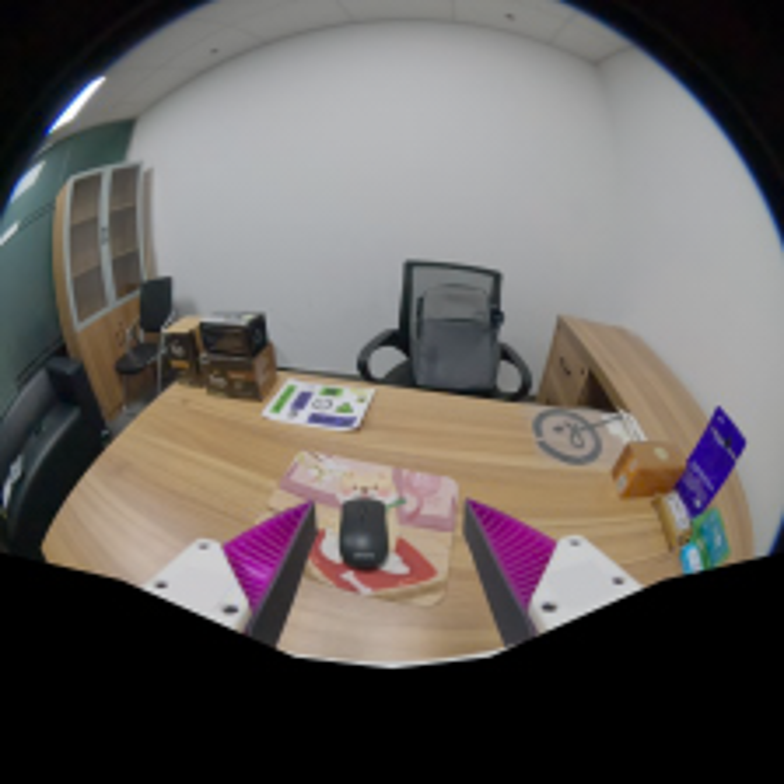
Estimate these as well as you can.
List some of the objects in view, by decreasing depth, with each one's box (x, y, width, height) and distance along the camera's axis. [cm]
1. black office chair: [116, 276, 59, 137]; 158.7 cm
2. black office chair: [357, 259, 175, 143]; 122.7 cm
3. gray backpack: [410, 284, 94, 112]; 112.6 cm
4. white printed paper sheet: [262, 378, 112, 52]; 59.6 cm
5. brown cardboard box: [200, 343, 76, 56]; 56.8 cm
6. brown cardboard box: [164, 315, 39, 70]; 55.7 cm
7. black computer mouse: [340, 497, 48, 73]; 32.6 cm

